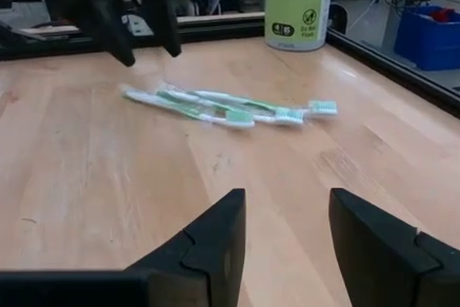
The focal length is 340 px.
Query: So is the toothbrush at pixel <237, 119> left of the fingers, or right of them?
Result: Left
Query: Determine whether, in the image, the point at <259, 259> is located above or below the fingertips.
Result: Below
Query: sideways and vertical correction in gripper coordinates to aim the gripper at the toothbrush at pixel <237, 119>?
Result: Left by 2.9 centimeters, then down by 5.1 centimeters
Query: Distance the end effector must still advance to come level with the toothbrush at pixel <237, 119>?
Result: 25.9 centimeters
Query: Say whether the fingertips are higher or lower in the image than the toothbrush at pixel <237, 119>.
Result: Lower
